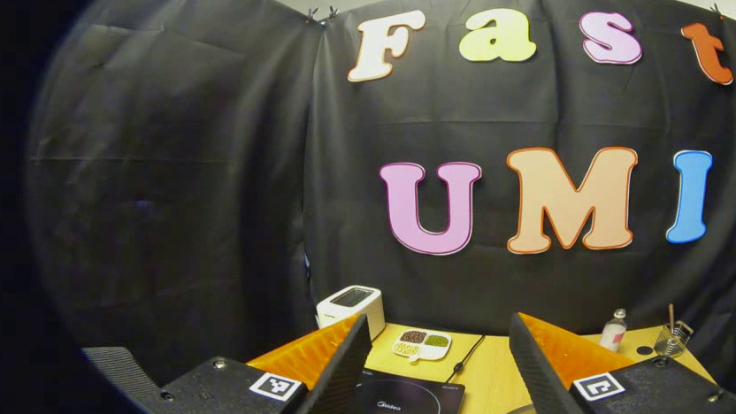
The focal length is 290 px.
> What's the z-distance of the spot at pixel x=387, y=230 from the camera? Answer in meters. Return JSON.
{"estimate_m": 0.854}
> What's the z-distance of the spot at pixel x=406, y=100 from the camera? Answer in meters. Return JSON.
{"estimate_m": 0.769}
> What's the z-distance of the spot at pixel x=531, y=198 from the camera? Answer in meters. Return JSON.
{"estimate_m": 0.596}
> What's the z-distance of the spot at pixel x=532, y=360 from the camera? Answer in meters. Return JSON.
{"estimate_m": 0.091}
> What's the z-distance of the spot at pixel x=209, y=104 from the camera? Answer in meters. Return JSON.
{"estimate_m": 0.698}
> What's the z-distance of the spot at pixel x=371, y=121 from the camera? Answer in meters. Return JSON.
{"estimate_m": 0.843}
